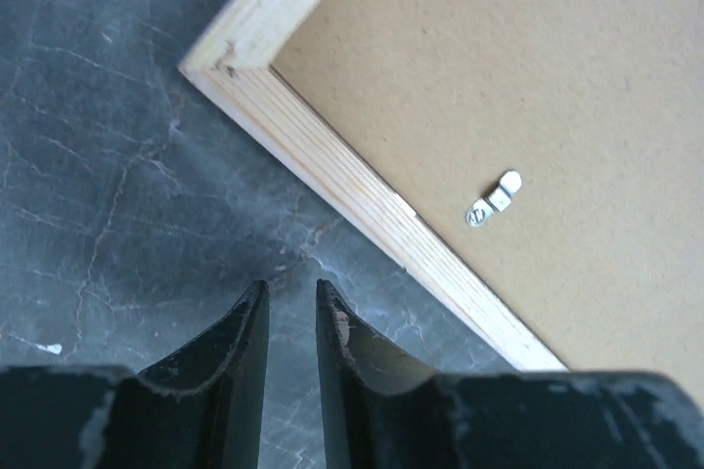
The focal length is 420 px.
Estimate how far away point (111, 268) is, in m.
0.14
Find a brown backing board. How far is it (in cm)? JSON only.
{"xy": [547, 88], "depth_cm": 13.1}
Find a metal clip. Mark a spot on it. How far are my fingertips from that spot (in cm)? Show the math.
Where the fingertips would meet: at (290, 288), depth ≈ 14.9 cm
Metal clip: at (498, 200), depth ≈ 14.5 cm
Ahead = object depth - fingertip depth = 14.5 - 14.9 = -0.4 cm
Right of the fingertips ≈ 7.2 cm
Down from the fingertips ≈ -3.1 cm
Straight-line distance = √(ahead² + right² + down²) = √((-0.4)² + 7.2² + (-3.1)²) = 7.8 cm
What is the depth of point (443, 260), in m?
0.15
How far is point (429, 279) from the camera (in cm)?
14.6
